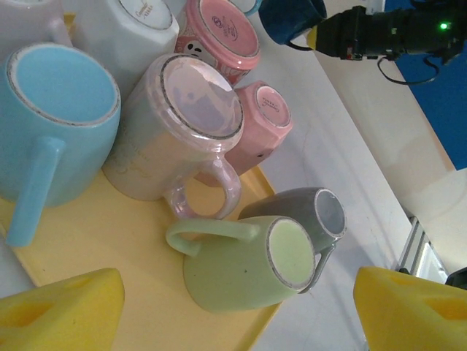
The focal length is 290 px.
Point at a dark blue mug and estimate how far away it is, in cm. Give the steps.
Pixel: (286, 18)
Edges: (261, 22), (319, 22)
Size in the image = 319 − 261 = 58 px
Physical size ≈ 9.6 cm
Depth = focal length × physical size / size in the image = 290 × 9.6 / 58 = 48.0 cm
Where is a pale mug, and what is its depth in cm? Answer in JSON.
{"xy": [28, 21], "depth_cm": 17.2}
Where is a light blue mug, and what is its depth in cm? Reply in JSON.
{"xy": [60, 99], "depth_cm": 15.7}
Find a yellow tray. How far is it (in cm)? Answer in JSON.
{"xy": [104, 229], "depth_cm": 24.3}
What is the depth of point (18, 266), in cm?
19.9
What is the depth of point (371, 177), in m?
0.63
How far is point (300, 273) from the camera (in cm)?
22.5
